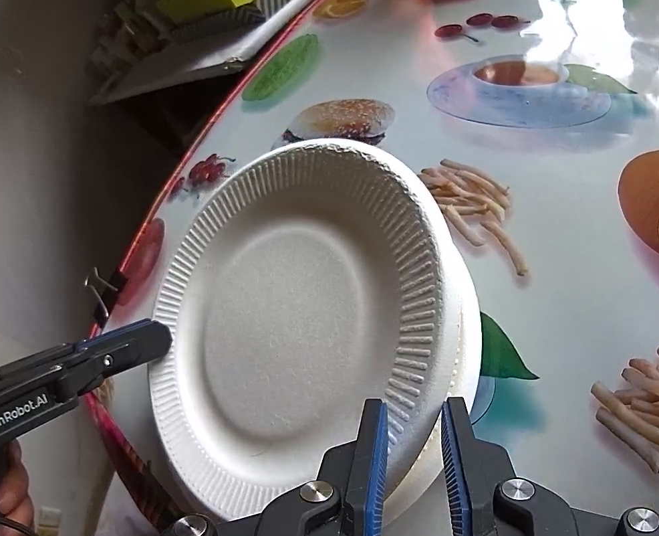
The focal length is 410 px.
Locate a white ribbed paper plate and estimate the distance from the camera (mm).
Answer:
[302,310], 172 mm

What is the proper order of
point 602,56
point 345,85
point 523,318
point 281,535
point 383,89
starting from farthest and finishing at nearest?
point 345,85, point 383,89, point 602,56, point 523,318, point 281,535

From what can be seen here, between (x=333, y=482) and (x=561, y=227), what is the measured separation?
13.7 cm

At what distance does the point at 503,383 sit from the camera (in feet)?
0.455

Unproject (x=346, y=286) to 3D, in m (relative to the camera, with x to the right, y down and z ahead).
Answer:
(0.007, 0.007, 0.164)

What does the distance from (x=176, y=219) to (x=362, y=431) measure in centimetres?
26.9

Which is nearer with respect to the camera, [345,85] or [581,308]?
[581,308]

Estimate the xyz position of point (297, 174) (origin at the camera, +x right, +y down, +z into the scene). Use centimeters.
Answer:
(-1.5, -4.3, 18.7)

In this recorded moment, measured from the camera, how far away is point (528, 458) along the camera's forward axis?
0.122 m

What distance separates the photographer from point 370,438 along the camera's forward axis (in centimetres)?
9.6

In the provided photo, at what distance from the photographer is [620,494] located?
9.7cm

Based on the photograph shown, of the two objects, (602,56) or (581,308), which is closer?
(581,308)

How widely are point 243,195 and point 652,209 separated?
7.54 inches

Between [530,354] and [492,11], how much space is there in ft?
0.842

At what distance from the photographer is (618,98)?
16.4 cm

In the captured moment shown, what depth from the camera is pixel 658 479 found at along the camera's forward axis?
0.092 metres

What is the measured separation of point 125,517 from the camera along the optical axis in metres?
0.438

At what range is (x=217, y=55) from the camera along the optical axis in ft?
1.609
